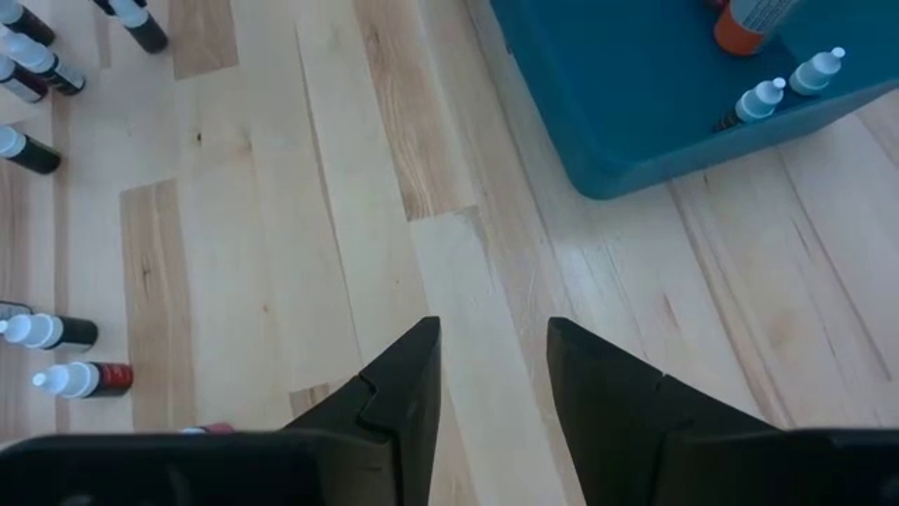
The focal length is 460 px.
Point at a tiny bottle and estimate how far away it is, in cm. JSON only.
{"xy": [76, 380], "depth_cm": 22.6}
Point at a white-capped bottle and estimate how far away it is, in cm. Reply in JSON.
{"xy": [809, 79], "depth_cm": 24.8}
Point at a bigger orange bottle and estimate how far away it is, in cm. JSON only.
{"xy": [750, 20], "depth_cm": 26.9}
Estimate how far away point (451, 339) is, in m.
0.257
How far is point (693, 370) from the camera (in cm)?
24.5
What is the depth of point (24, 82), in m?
0.303
